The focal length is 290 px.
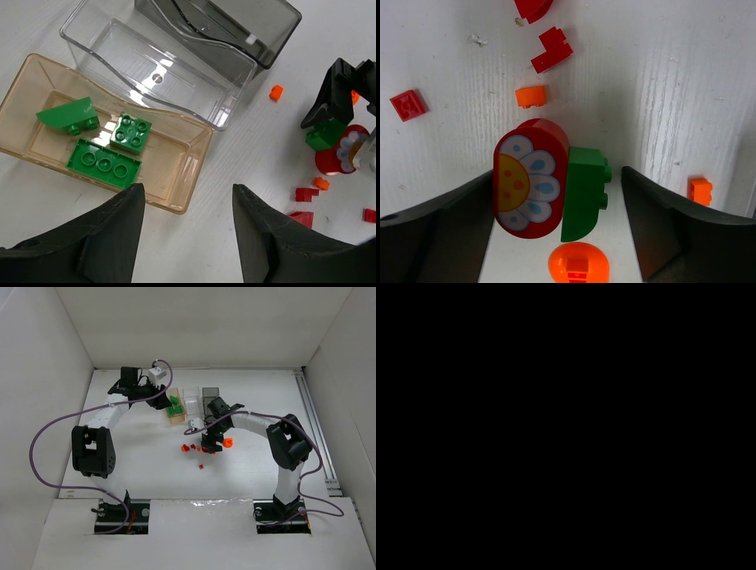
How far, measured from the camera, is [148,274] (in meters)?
0.275

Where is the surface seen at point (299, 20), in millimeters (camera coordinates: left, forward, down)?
(-115, 299, -125)

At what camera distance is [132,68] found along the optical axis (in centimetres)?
31.6

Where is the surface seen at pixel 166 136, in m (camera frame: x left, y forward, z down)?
(0.022, 0.308, -0.005)

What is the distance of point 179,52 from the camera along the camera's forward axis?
33.2 centimetres

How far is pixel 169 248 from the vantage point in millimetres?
285

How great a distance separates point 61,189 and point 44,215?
0.027 m

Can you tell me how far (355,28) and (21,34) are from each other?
1.374ft

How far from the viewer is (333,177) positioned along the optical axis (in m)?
0.345

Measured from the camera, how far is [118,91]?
30.8cm

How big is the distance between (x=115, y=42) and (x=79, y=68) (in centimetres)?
4.8

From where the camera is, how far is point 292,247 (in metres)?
0.065

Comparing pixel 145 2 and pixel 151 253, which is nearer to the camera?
pixel 151 253

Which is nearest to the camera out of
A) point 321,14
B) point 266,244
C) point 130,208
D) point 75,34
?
point 266,244

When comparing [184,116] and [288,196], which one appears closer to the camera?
[184,116]

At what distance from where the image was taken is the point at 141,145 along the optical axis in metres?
0.278

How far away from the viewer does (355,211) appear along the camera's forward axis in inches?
13.46

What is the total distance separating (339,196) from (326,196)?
2.0 centimetres

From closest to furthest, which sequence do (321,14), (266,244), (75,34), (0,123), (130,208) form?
(266,244)
(130,208)
(0,123)
(75,34)
(321,14)

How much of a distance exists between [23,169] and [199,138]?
0.167 metres

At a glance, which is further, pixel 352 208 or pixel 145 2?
pixel 352 208

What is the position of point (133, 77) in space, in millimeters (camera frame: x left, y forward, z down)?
(58, 314, -68)

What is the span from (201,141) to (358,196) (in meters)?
0.227
